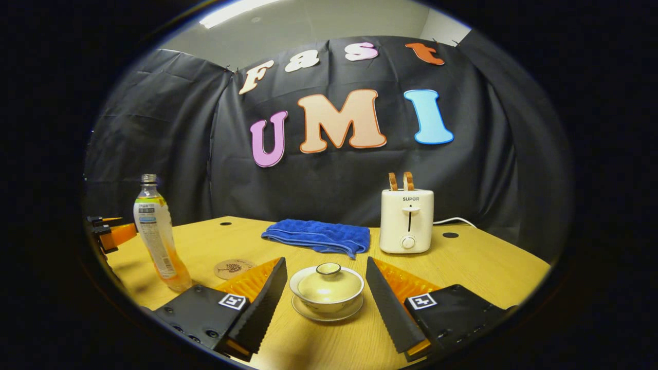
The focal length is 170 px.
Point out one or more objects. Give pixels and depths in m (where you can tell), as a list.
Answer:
- lid (328, 280): 0.168 m
- tabletop (483, 267)
- toaster (407, 221): 0.365 m
- round coaster (234, 267): 0.278 m
- saucer (327, 317)
- blue towel (318, 235): 0.478 m

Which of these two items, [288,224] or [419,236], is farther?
[288,224]

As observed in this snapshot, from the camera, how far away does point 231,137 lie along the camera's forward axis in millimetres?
899

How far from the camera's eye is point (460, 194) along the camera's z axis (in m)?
0.571

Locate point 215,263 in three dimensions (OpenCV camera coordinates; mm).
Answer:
(-268, 202, 284)

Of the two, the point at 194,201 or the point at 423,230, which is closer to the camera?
the point at 423,230

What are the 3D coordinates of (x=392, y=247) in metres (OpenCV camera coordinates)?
(0.165, 0.171, 0.377)

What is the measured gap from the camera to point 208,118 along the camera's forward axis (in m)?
0.818

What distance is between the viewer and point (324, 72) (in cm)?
73.6

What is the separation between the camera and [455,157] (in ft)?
1.877

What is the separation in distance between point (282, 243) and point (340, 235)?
0.184 metres

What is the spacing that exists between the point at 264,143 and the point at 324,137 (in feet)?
1.198

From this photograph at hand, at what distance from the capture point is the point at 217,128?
889mm

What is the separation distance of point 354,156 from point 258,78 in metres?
1.026

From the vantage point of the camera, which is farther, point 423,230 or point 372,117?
point 372,117

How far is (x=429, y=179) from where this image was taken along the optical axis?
0.629 m

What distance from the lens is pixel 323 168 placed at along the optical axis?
0.787 meters

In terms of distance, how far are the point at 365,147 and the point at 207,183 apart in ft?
3.211
